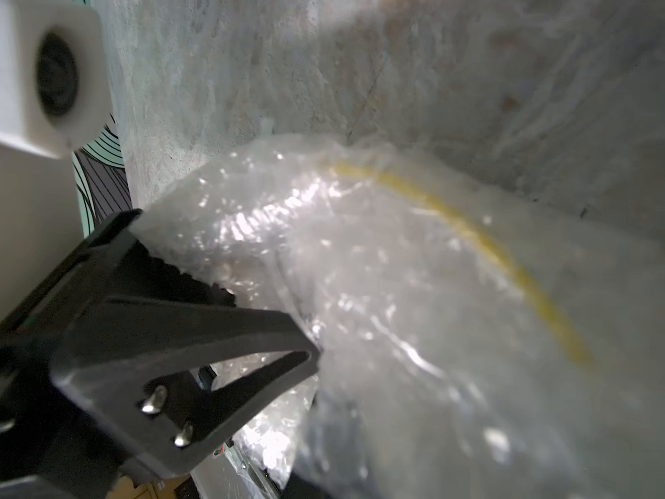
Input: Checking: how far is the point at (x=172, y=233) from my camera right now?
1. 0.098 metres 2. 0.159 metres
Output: 1
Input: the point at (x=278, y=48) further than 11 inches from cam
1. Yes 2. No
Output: 2
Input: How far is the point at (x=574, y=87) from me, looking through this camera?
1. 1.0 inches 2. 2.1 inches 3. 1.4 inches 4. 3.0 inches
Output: 4
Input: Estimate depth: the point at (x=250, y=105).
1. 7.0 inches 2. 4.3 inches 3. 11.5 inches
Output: 1
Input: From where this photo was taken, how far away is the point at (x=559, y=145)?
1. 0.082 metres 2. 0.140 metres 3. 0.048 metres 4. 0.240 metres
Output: 1
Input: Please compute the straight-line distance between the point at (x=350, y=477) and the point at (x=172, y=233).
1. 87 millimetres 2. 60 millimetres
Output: 1
